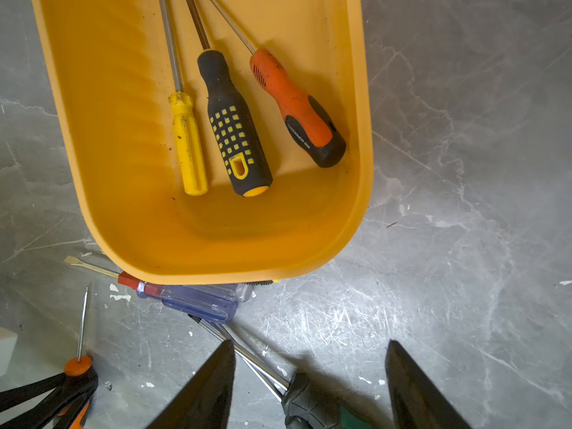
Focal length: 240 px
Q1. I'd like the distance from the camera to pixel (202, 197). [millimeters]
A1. 202

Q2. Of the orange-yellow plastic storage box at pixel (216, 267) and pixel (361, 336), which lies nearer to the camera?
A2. orange-yellow plastic storage box at pixel (216, 267)

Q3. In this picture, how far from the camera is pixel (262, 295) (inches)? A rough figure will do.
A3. 8

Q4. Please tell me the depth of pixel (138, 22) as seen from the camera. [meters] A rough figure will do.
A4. 0.19

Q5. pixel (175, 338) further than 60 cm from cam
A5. no

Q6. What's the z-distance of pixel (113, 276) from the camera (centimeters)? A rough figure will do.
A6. 24

